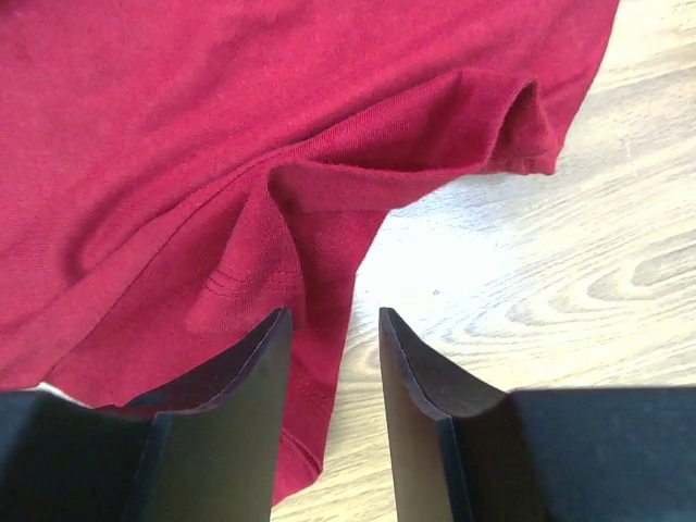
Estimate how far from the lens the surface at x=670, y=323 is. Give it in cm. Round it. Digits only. 21
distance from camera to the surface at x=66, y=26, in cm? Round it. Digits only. 14
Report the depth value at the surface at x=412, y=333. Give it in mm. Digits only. 117
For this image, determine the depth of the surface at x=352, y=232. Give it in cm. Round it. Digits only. 17
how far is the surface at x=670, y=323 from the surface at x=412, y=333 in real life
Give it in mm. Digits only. 172
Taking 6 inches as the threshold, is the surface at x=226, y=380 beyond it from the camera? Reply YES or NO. NO.
